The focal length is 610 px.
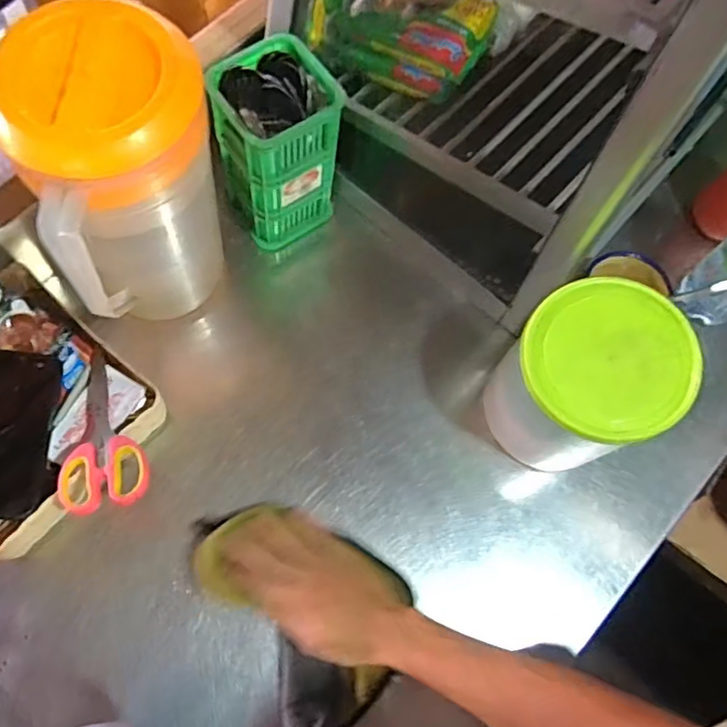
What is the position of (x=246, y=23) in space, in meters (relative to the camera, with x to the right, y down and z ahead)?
(-0.130, -0.362, 0.691)

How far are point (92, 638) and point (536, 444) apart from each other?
0.470m

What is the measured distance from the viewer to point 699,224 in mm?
770

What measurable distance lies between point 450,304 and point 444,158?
0.485 ft

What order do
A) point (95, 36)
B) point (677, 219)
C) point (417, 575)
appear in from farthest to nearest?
1. point (677, 219)
2. point (417, 575)
3. point (95, 36)

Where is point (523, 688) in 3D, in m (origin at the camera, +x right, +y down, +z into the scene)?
(0.118, 0.244, 0.446)

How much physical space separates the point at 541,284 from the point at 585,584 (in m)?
0.296

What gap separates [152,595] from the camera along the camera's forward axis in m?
0.538

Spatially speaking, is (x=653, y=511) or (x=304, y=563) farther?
(x=653, y=511)

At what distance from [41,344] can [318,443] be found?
29.8 cm

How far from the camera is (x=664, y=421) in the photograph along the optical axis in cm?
51.7

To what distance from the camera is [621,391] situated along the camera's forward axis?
20.37 inches

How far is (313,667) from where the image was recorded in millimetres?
525

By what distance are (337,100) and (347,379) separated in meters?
0.262

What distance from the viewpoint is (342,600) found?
20.12 inches

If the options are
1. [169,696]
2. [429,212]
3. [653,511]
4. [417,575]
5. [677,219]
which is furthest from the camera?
[429,212]

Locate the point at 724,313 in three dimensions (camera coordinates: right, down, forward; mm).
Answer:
(380, -47, 697)

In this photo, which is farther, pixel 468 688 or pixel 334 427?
pixel 334 427

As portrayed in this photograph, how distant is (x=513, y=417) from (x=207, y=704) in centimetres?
40.3

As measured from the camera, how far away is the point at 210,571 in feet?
1.732

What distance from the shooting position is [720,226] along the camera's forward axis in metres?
0.742

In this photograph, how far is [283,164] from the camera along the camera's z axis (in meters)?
0.600

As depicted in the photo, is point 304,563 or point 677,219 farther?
point 677,219
